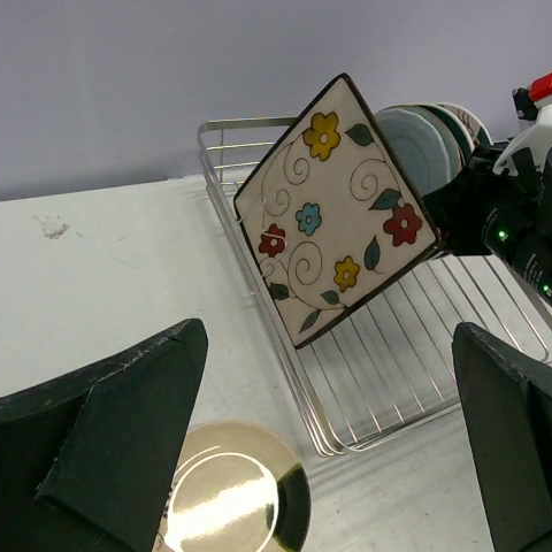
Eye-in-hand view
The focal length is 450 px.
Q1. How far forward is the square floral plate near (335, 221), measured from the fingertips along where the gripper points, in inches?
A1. Approximately 9.9 inches.

